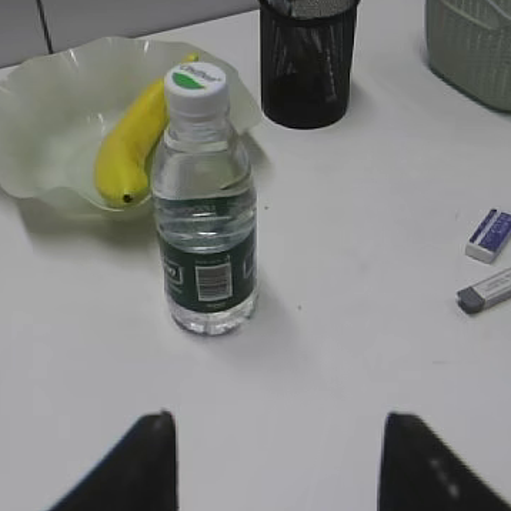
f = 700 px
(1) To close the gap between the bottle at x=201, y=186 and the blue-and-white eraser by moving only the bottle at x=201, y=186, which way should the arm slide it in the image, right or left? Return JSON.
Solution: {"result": "right"}
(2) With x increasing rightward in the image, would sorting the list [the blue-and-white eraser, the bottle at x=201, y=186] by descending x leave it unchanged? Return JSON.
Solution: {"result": "yes"}
